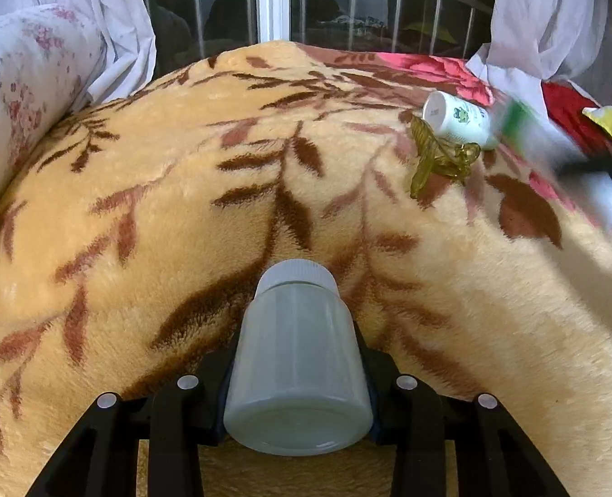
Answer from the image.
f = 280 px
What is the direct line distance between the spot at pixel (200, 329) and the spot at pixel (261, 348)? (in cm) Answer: 4.6
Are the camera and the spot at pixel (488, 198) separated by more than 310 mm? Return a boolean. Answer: False
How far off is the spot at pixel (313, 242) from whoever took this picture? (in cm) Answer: 14.9
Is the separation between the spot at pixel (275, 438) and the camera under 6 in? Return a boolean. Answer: True
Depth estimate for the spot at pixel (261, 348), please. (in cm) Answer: 7.9
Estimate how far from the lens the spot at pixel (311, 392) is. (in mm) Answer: 63
